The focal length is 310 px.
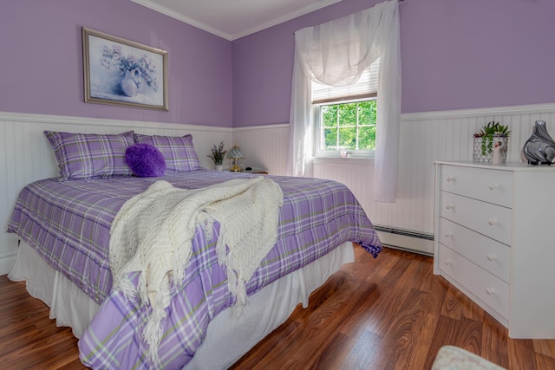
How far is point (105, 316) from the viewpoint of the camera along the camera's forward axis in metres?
0.93

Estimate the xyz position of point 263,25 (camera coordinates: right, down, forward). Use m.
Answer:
(-0.17, -1.89, 3.63)

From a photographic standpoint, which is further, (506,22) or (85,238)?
(506,22)

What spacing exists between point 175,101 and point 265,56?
1201 millimetres

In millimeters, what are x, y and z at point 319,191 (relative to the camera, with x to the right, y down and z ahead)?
(257, 42, 1871)

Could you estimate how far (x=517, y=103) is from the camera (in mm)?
2195

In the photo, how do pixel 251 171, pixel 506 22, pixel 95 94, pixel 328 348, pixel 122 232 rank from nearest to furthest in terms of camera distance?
pixel 122 232 → pixel 328 348 → pixel 506 22 → pixel 95 94 → pixel 251 171

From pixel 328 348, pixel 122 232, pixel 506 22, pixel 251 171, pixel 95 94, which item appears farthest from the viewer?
pixel 251 171

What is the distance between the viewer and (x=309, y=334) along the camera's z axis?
153 cm

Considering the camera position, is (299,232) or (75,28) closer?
(299,232)

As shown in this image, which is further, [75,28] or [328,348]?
[75,28]

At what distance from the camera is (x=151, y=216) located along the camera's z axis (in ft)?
3.68

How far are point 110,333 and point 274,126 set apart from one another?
301cm

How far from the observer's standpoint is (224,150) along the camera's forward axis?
159 inches

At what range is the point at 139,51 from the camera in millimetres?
2994

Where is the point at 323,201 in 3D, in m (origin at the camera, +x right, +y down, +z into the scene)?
(0.28, 0.10, 1.87)

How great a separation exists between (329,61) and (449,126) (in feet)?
4.19

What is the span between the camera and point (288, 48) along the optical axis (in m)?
3.46

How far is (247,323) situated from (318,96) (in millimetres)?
2543

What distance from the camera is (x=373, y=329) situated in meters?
1.57

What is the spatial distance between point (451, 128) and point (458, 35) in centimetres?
72

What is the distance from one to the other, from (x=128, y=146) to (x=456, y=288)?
8.78 ft

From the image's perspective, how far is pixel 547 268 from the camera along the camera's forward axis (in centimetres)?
147
